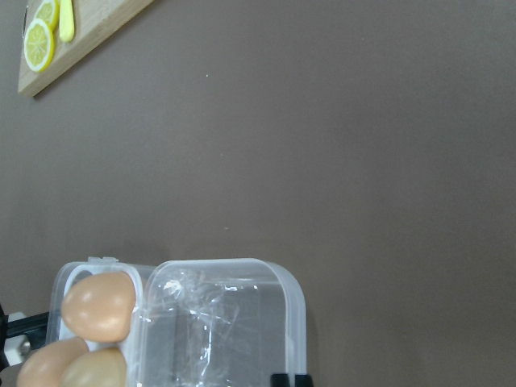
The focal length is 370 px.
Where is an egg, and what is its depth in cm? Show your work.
Pixel: (97, 306)
Edges: (61, 307), (134, 307)
Size in pixels = 134 - 61 = 73 px
True size ≈ 4.4 cm
Distance from the camera = focal length × true size / size in pixels = 370 × 4.4 / 73 = 22.3 cm
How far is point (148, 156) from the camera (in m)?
0.302
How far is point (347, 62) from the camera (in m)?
0.209
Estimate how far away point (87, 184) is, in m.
0.352
